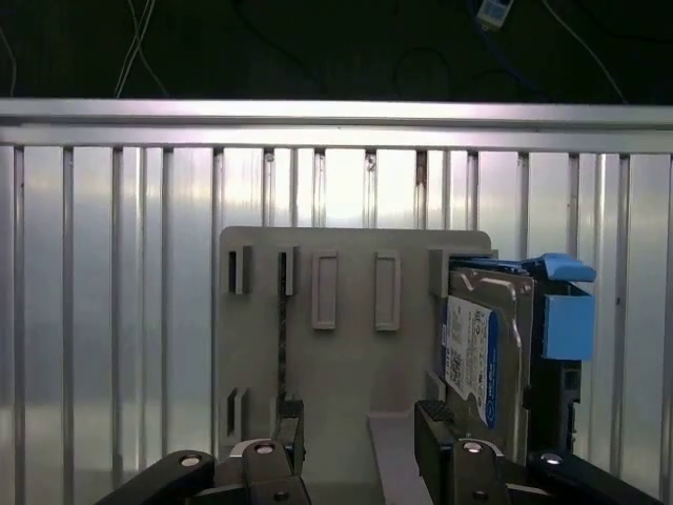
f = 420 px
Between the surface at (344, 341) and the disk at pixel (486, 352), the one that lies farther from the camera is the surface at (344, 341).
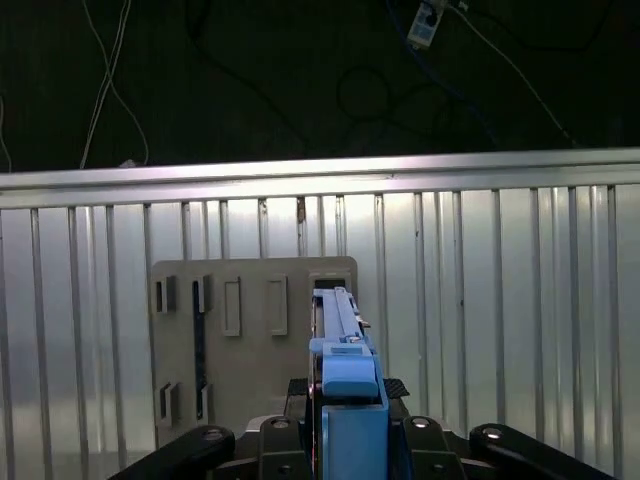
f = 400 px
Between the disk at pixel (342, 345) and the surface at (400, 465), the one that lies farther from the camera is the disk at pixel (342, 345).
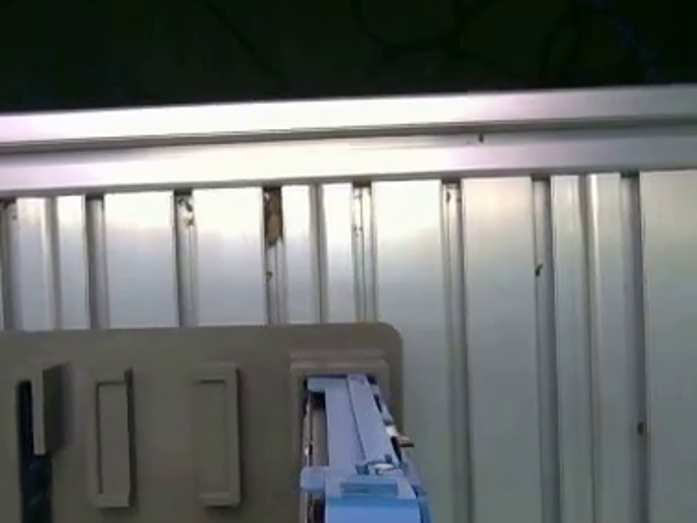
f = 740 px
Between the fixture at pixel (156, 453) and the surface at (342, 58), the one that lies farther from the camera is the surface at (342, 58).
